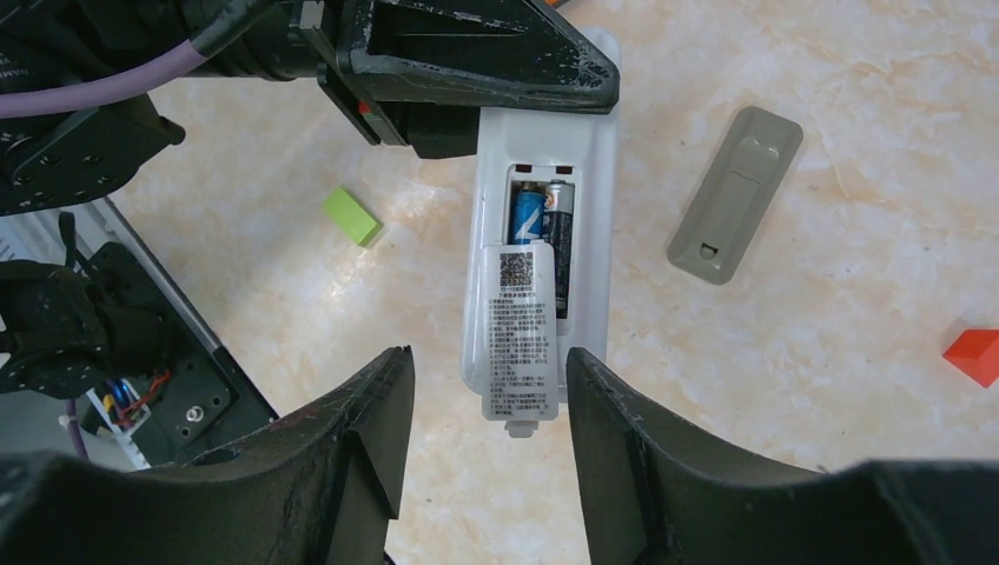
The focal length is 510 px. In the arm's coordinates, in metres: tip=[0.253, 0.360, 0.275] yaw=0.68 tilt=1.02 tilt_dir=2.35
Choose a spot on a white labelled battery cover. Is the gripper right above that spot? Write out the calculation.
White labelled battery cover: at (518, 364)
Spot straight below the gripper: (493, 356)
Gap right in the picture ≈ 0.008 m
Gap up in the picture ≈ -0.003 m
Picture right, in the arm's axes = (cos(yaw), sin(yaw)) = (cos(0.68), sin(0.68)) = (0.778, 0.629)
Picture up, in the arm's axes = (-sin(yaw), cos(yaw)) = (-0.629, 0.778)
Move = gap right * picture right + gap up * picture up = 0.008 * (0.778, 0.629) + (-0.003) * (-0.629, 0.778) = (0.008, 0.003) m
New position = tip + move = (0.253, 0.360) + (0.008, 0.003) = (0.261, 0.363) m
Distance to move = sqrt(0.008^2 + 0.003^2) = 0.009 m
Lined up (within 0.02 m)? 0.009 < 0.02, so yes
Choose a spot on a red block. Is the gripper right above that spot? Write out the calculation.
Red block: at (972, 353)
Spot straight below the gripper: (493, 356)
Gap right in the picture ≈ 0.284 m
Gap up in the picture ≈ 0.002 m
Picture right, in the arm's axes = (cos(yaw), sin(yaw)) = (cos(0.68), sin(0.68)) = (0.778, 0.629)
Picture up, in the arm's axes = (-sin(yaw), cos(yaw)) = (-0.629, 0.778)
Move = gap right * picture right + gap up * picture up = 0.284 * (0.778, 0.629) + 0.002 * (-0.629, 0.778) = (0.220, 0.180) m
New position = tip + move = (0.253, 0.360) + (0.220, 0.180) = (0.473, 0.540) m
Distance to move = sqrt(0.220^2 + 0.180^2) = 0.284 m
Lined up (within 0.02 m)? 0.284 >= 0.02, so no
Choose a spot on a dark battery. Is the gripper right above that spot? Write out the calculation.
Dark battery: at (560, 193)
Spot straight below the gripper: (493, 356)
Gap right in the picture ≈ 0.021 m
Gap up in the picture ≈ 0.053 m
Picture right, in the arm's axes = (cos(yaw), sin(yaw)) = (cos(0.68), sin(0.68)) = (0.778, 0.629)
Picture up, in the arm's axes = (-sin(yaw), cos(yaw)) = (-0.629, 0.778)
Move = gap right * picture right + gap up * picture up = 0.021 * (0.778, 0.629) + 0.053 * (-0.629, 0.778) = (-0.017, 0.054) m
New position = tip + move = (0.253, 0.360) + (-0.017, 0.054) = (0.236, 0.414) m
Distance to move = sqrt((-0.017)^2 + 0.054^2) = 0.057 m
Lined up (within 0.02 m)? 0.057 >= 0.02, so no
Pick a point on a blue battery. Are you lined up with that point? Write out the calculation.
Blue battery: at (529, 211)
Spot straight below the gripper: (493, 356)
Gap right in the picture ≈ 0.012 m
Gap up in the picture ≈ 0.048 m
Picture right, in the arm's axes = (cos(yaw), sin(yaw)) = (cos(0.68), sin(0.68)) = (0.778, 0.629)
Picture up, in the arm's axes = (-sin(yaw), cos(yaw)) = (-0.629, 0.778)
Move = gap right * picture right + gap up * picture up = 0.012 * (0.778, 0.629) + 0.048 * (-0.629, 0.778) = (-0.021, 0.045) m
New position = tip + move = (0.253, 0.360) + (-0.021, 0.045) = (0.232, 0.405) m
Distance to move = sqrt((-0.021)^2 + 0.045^2) = 0.050 m
Lined up (within 0.02 m)? 0.050 >= 0.02, so no
